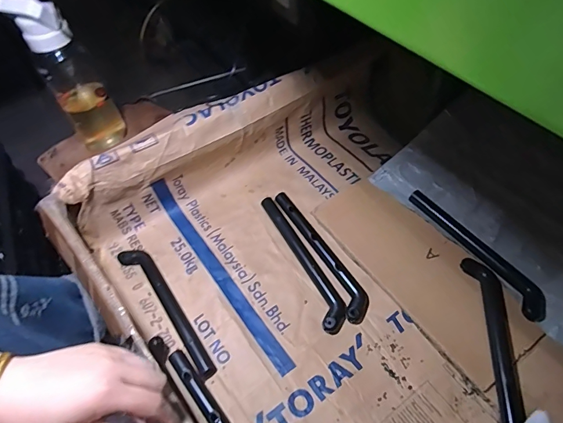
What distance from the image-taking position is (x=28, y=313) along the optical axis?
47.9 cm

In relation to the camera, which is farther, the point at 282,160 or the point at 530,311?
the point at 282,160

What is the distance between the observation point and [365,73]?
2.369 ft

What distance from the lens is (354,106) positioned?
2.547 ft

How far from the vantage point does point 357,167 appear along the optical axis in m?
0.733

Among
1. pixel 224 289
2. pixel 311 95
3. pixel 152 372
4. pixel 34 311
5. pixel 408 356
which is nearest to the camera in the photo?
pixel 152 372

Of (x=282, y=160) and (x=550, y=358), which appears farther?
(x=282, y=160)

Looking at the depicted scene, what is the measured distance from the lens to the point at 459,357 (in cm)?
52.0

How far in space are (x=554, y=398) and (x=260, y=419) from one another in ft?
1.186

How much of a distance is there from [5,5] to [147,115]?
288 millimetres

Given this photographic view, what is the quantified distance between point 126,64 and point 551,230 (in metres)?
1.318

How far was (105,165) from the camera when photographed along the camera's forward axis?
1.917 ft

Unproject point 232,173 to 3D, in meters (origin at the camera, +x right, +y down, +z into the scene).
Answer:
(-0.091, -0.070, 0.725)

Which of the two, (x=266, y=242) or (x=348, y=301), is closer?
(x=348, y=301)

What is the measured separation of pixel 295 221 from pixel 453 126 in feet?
1.103

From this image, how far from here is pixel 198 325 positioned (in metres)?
0.573

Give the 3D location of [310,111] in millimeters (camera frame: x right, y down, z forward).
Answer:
(54, -184, 724)

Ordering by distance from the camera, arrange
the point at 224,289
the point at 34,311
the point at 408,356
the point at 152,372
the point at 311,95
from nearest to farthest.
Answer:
1. the point at 152,372
2. the point at 34,311
3. the point at 408,356
4. the point at 224,289
5. the point at 311,95

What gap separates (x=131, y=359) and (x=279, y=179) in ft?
1.452

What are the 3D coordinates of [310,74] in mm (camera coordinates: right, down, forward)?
(50, -236, 674)

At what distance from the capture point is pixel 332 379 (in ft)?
1.732

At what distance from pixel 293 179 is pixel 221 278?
23.2cm

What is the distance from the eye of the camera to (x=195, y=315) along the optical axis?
0.582 metres
